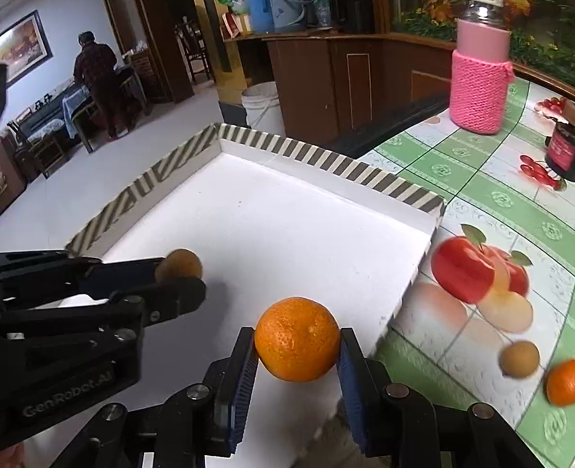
Depth reading at the person @ [97, 74]? Answer in m.
Roughly 2.113 metres.
How much is the distance from the green tablecloth @ [467, 170] to the person @ [97, 74]? Answer in m.
Roughly 3.154 metres.
Depth estimate for pixel [235, 401], please. Answer in m.
Roughly 0.072 metres.
From pixel [235, 401], how far is pixel [354, 360]? Answer in m.
Roughly 0.042 metres.
